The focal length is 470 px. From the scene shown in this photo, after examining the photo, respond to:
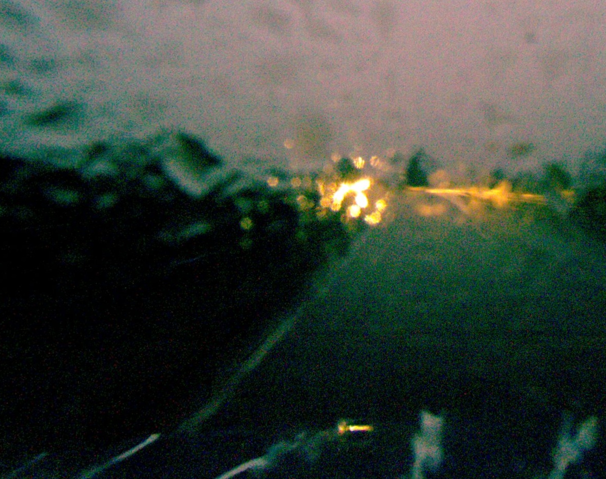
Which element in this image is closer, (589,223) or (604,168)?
(589,223)

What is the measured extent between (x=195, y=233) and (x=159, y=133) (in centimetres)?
6155

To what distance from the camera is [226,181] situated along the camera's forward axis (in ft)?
270

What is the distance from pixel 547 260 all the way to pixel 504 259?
88 centimetres

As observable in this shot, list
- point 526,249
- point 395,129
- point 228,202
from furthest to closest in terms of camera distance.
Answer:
point 228,202 > point 526,249 > point 395,129

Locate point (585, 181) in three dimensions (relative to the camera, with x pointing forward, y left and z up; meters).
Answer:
(51.26, -34.67, 6.73)

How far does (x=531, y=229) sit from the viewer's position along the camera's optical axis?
13026 mm

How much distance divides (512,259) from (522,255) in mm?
497

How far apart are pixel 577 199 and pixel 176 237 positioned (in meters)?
17.4

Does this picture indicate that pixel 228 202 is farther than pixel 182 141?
Yes

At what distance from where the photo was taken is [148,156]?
6509 centimetres

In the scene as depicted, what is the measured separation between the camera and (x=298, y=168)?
1015cm

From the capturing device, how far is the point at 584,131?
2.50 metres

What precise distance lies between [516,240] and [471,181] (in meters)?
32.3

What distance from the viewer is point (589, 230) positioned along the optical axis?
11946 millimetres

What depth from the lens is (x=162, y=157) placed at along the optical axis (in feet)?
232

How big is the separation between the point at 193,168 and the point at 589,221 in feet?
233

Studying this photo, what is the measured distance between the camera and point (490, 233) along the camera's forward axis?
43.2 ft

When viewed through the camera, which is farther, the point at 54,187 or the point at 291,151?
the point at 54,187

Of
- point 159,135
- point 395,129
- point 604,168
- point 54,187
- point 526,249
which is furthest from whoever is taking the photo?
point 159,135

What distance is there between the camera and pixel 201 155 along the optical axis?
69.2 meters

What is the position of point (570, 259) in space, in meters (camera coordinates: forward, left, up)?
(8.24, -5.12, -0.48)

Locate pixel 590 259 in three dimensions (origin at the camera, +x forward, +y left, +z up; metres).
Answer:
(8.07, -5.47, -0.48)
